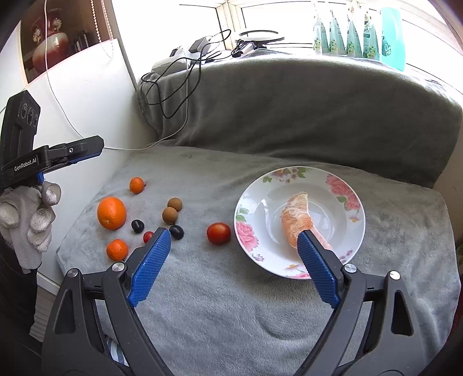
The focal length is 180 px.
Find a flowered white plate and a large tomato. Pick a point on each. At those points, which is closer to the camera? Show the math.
Flowered white plate: pixel (352, 231), depth ≈ 18.1 cm
Large tomato: pixel (218, 233), depth ≈ 22.9 cm
Compare the depths: 18.1 < 22.9
Closer: flowered white plate
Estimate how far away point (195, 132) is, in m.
0.44
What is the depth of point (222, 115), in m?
0.37
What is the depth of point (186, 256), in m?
0.23
